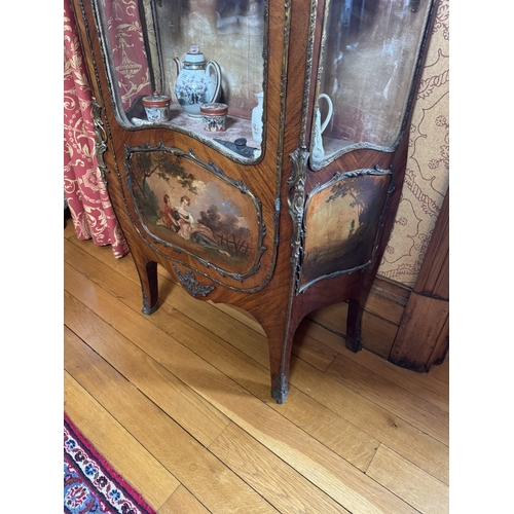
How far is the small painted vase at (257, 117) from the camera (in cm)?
81.3
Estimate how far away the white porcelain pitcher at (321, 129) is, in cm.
75.1
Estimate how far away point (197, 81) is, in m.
0.954
